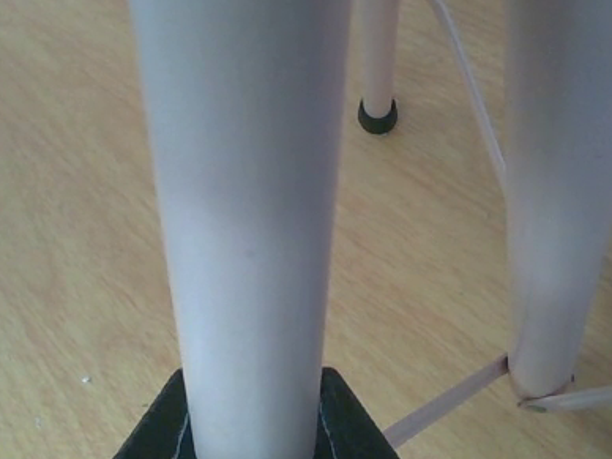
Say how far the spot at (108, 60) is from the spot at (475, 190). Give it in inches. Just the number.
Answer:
10.5
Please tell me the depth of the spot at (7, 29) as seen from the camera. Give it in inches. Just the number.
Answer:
18.6
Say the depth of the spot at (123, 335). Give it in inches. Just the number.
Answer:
12.0
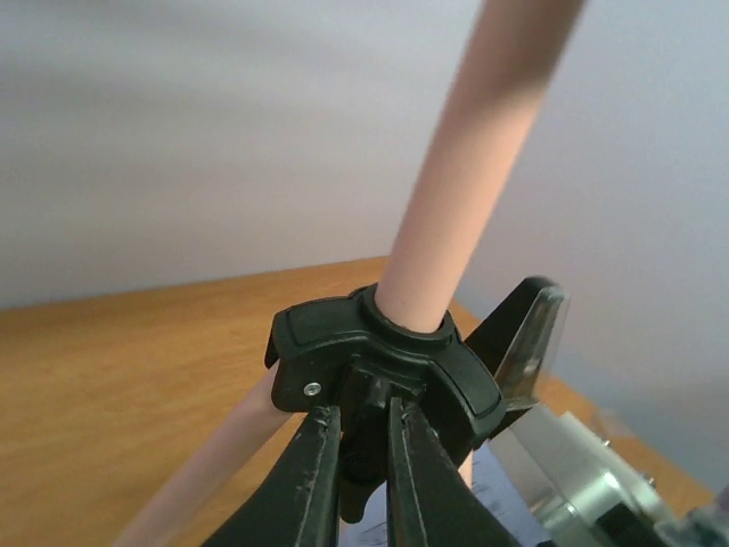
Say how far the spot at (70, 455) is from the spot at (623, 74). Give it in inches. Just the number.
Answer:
30.9
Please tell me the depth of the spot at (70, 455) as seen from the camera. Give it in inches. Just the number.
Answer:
14.4
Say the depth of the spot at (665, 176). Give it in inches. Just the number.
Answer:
23.4
